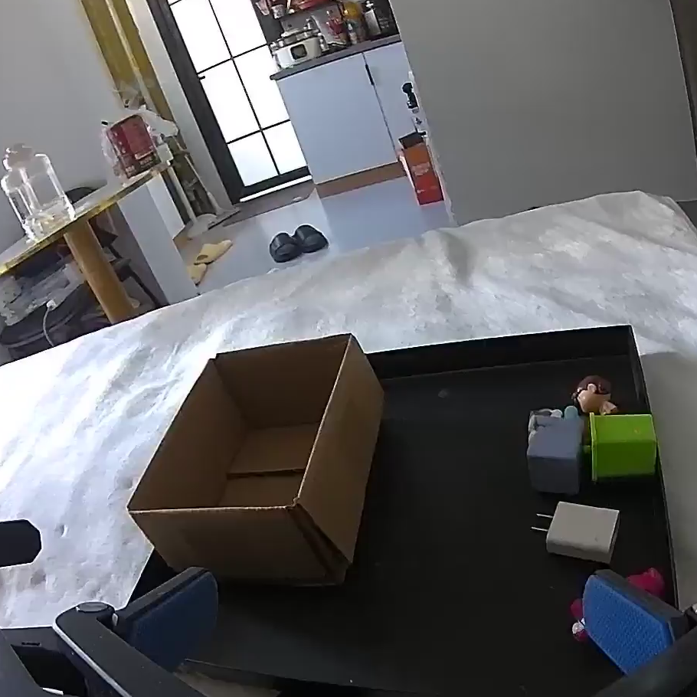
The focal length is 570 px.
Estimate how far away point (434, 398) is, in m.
0.550
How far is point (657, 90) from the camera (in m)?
1.393
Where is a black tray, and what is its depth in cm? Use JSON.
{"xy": [460, 544], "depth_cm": 41.7}
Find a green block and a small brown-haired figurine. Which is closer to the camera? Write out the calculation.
Green block: pixel (623, 446), depth ~ 38.5 cm
Small brown-haired figurine: pixel (594, 394), depth ~ 44.8 cm
Depths: 38.5 < 44.8
Closer to the camera: green block
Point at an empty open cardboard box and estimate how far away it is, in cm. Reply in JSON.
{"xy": [261, 459], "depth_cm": 53.8}
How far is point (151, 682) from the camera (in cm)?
6.7
